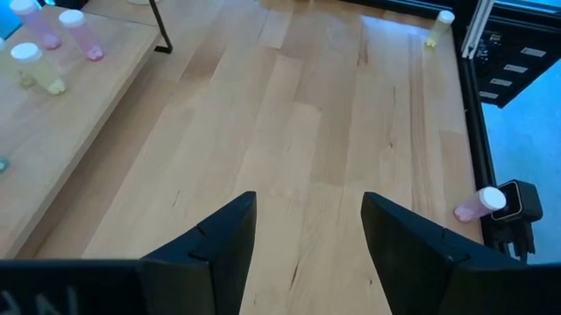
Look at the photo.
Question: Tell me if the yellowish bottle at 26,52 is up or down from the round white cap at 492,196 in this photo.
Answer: up

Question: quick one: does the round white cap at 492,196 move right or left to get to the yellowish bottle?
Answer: left

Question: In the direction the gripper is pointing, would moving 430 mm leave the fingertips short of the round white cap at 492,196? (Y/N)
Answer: N

